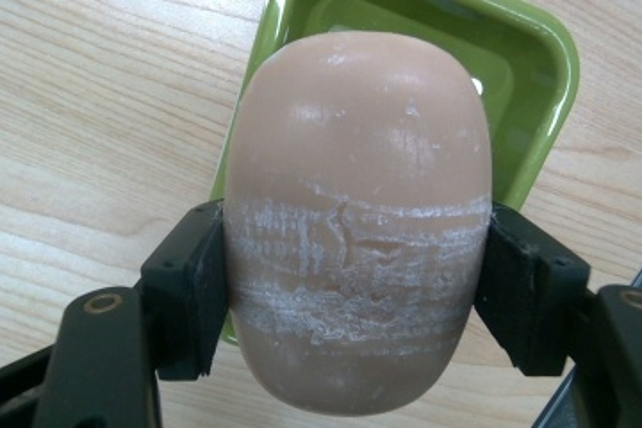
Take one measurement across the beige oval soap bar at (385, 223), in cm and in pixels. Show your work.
Physical size ~ 5.5 cm
Opposite edges: (225, 223), (487, 223)
Apparent size = 487 - 225 = 262 px
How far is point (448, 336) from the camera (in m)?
0.082
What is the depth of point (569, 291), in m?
0.070
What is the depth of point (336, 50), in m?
0.066
